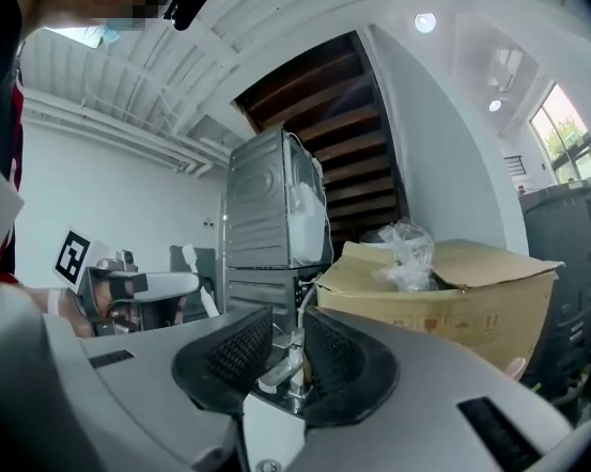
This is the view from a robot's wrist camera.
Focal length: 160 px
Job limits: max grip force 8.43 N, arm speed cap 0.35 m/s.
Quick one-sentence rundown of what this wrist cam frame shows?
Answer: A gripper with black textured fingers is in the foreground of a white-walled room, with an open cardboard box, stacked grey appliance-like units and a dark slatted structure behind it.
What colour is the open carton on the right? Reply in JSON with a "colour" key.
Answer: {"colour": "brown"}
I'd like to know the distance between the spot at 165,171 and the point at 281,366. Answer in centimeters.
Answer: 261 cm
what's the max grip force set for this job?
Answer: 8.43 N
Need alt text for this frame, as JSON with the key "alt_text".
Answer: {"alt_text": "Wide-angle view over a robot gripper in a bright room with white walls and ceiling lights"}
